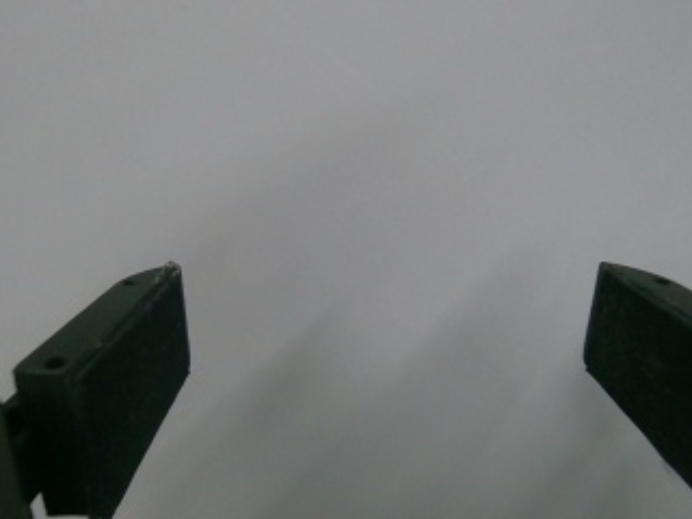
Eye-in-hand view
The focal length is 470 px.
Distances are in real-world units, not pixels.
The Euclidean distance from the spot at pixel x=271, y=156 to the spot at pixel x=675, y=401 measures 13.1 centimetres.
Taking depth into account, the spot at pixel x=433, y=344 and the spot at pixel x=245, y=236 are 6.7 centimetres apart.
Straight-line distance, the spot at pixel x=496, y=223 to the spot at pixel x=236, y=122: 10.0 centimetres.
Measured from the camera, the closer of the spot at pixel x=433, y=344 and the spot at pixel x=271, y=156 is the spot at pixel x=433, y=344.
Of the spot at pixel x=675, y=401 and the spot at pixel x=245, y=236, the shallower in depth is the spot at pixel x=675, y=401.
Between the spot at pixel x=496, y=223 and the spot at pixel x=236, y=122, the nearer to the camera turns out to be the spot at pixel x=496, y=223.
Measured from the camera, the spot at pixel x=669, y=109 is 14.8 centimetres away.
